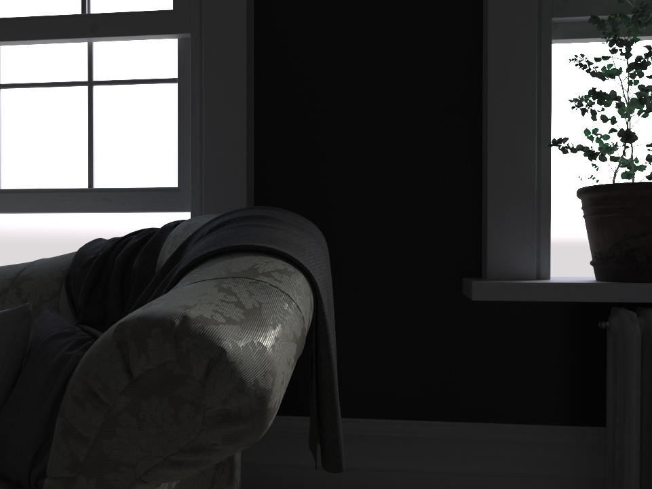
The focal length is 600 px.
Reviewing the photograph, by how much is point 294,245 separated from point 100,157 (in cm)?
166

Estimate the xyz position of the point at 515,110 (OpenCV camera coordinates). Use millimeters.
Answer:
(713, -504, 2277)

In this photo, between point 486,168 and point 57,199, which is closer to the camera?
point 486,168

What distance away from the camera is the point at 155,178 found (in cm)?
254

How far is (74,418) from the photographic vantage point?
0.85m

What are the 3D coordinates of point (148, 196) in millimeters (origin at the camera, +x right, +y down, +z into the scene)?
(-746, -202, 2519)

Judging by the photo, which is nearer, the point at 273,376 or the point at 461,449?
the point at 273,376

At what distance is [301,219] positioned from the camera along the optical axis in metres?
1.50

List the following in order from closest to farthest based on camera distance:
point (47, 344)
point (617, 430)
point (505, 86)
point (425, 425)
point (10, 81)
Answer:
point (47, 344) < point (617, 430) < point (505, 86) < point (425, 425) < point (10, 81)

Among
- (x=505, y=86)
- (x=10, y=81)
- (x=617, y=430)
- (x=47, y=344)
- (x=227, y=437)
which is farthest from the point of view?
(x=10, y=81)

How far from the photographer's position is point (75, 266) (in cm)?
189

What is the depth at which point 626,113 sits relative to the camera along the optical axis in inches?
89.3

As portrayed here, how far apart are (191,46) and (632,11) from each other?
1620 mm

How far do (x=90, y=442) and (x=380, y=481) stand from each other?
181 cm

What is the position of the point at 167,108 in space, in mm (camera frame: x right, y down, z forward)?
(-667, -572, 2541)

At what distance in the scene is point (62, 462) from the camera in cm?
86

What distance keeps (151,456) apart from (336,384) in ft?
1.43

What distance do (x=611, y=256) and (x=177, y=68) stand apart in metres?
1.84

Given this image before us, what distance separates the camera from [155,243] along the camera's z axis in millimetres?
1797

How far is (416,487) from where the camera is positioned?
7.88 feet

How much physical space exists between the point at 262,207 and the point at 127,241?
0.61 meters

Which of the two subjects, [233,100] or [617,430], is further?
[233,100]

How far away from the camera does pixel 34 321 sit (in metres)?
1.86
